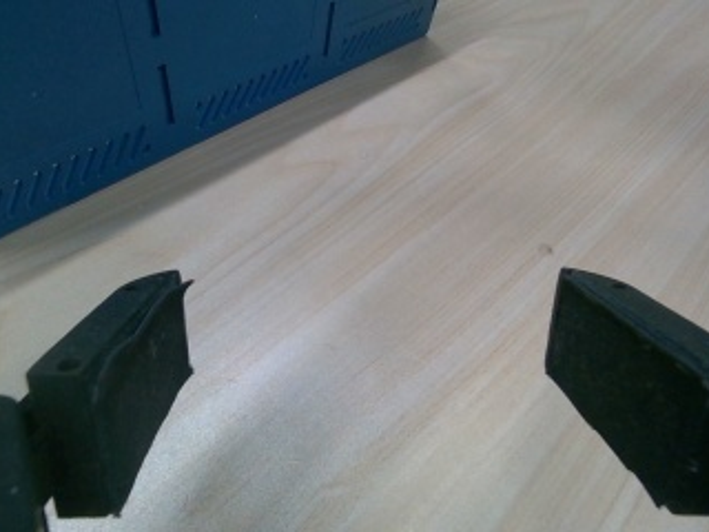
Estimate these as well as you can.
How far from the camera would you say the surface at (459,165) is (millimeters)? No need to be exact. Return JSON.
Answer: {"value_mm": 221}
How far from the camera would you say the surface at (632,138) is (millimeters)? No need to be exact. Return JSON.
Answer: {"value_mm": 256}
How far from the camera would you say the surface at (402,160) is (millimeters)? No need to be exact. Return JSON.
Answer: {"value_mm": 216}
